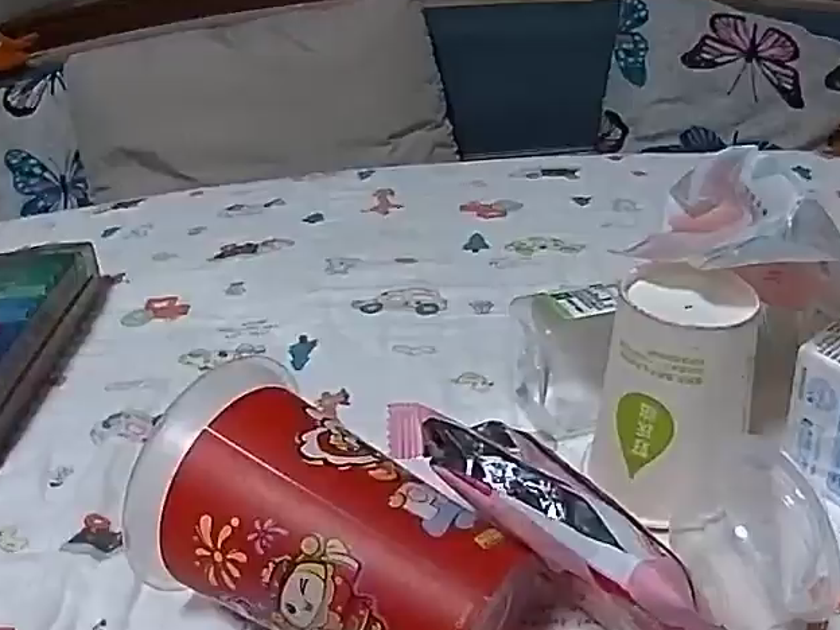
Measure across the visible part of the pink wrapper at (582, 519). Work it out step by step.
True span ≈ 2.8 cm
Edge pixels: (545, 564), (606, 492)
Span in the image = √((606 - 545)² + (564 - 492)²) = 94 px
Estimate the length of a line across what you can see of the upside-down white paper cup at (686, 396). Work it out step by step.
True span ≈ 5.6 cm
Edge pixels: (603, 383), (751, 407)
Span in the image = √((751 - 603)² + (407 - 383)²) = 150 px
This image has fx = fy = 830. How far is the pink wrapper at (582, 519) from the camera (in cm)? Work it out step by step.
Depth = focal length · true span / span in the image = 830 · 2.8 / 94 = 24.7 cm
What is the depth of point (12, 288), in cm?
46.6
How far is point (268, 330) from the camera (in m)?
0.472
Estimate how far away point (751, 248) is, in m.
0.262
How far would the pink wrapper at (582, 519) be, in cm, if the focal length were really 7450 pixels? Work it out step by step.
Depth = focal length · true span / span in the image = 7450 · 2.8 / 94 = 221.9 cm
